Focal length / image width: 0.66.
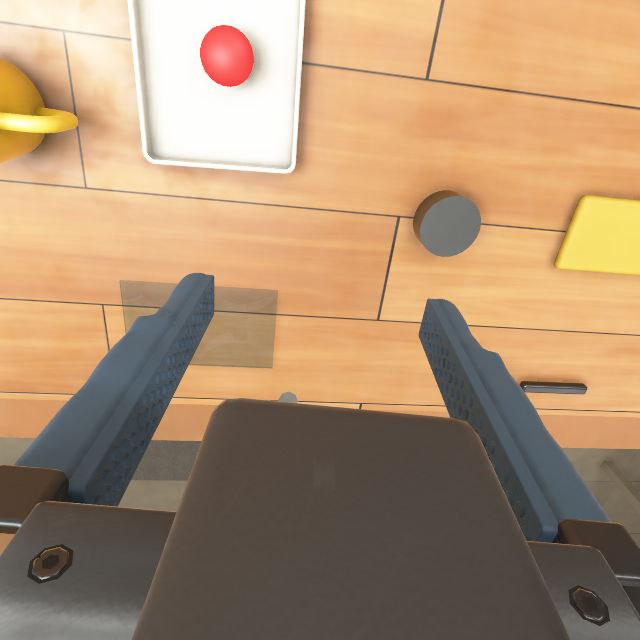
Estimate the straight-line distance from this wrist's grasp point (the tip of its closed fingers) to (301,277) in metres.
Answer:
0.291

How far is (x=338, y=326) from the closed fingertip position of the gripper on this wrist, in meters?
0.322

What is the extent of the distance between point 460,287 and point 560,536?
42.4cm

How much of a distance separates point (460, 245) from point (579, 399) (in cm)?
31.4

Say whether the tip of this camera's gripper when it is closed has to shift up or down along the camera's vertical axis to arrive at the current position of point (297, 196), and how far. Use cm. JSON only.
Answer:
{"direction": "up", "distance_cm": 11.3}

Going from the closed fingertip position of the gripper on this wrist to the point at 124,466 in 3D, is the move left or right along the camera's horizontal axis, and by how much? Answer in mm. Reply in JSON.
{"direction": "left", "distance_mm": 41}

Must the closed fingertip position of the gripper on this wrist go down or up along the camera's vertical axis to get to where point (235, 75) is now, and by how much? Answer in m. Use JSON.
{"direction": "up", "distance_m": 0.180}

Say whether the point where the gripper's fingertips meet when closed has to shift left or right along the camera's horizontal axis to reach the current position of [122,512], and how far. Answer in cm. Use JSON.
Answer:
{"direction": "left", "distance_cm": 2.7}

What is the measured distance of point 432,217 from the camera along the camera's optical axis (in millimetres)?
411

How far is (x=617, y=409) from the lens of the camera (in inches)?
23.39

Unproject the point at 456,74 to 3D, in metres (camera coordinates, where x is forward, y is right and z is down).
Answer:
(0.376, 0.119, -0.213)

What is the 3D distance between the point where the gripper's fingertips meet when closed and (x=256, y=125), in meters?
0.272

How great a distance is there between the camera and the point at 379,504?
0.127 ft

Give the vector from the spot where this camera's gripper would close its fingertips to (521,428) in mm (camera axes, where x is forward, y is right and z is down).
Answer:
(-67, 47, 31)

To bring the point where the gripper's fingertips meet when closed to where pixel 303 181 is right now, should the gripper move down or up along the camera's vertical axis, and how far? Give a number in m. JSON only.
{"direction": "up", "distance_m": 0.125}

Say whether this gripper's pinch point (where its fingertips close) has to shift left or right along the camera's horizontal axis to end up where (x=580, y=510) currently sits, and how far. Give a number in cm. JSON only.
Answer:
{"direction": "right", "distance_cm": 4.9}

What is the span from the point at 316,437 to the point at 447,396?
0.097 meters

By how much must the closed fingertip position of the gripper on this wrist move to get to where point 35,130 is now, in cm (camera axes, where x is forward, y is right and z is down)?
(13.0, -19.6, -12.5)

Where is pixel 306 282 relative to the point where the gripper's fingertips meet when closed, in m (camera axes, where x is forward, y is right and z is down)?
(0.291, -0.014, -0.034)

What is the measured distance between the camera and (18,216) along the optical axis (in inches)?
15.81
